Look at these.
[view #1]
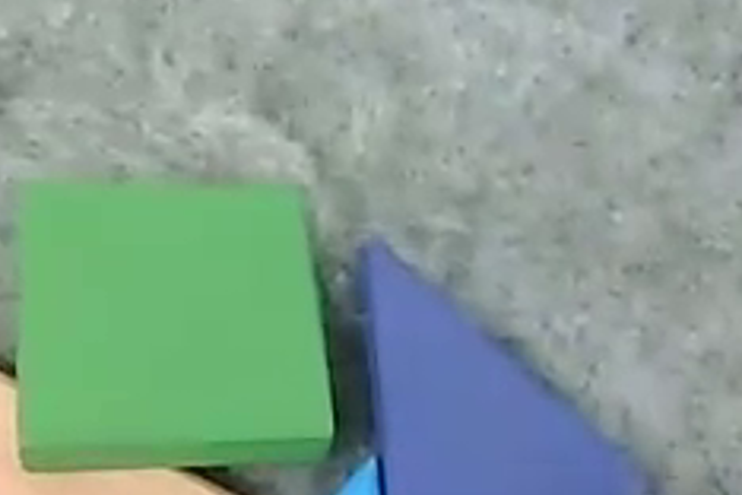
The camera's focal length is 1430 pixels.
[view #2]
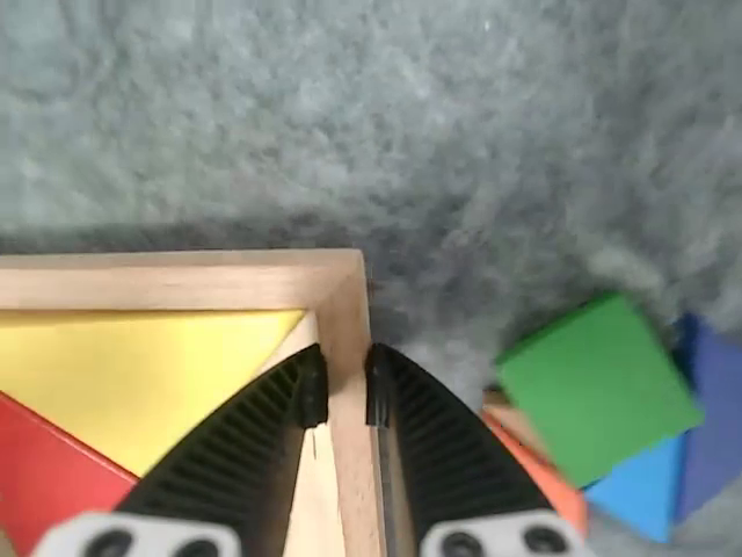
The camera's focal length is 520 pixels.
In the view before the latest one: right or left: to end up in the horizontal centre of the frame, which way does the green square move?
right

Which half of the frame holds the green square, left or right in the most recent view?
right

